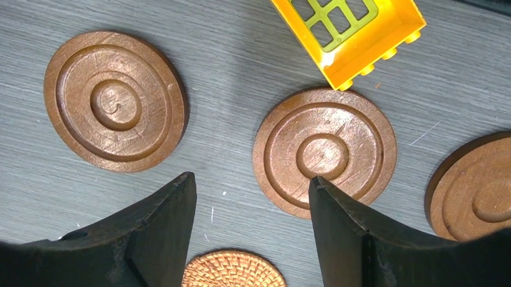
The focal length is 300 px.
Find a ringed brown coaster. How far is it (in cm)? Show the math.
Location: (116, 102)
Edge pixels: (45, 78), (184, 125)
Size in pixels = sqrt((184 - 45)^2 + (125 - 78)^2) = 147 px
Physical size ≈ 10.8 cm
Depth = focal length * physical size / size in pixels = 300 * 10.8 / 147 = 22.0 cm
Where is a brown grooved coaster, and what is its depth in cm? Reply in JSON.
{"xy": [493, 187], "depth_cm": 23.5}
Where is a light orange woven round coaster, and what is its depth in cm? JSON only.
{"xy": [231, 280], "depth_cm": 28.6}
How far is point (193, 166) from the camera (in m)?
0.252
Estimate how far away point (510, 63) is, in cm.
20.8
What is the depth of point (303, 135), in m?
0.230
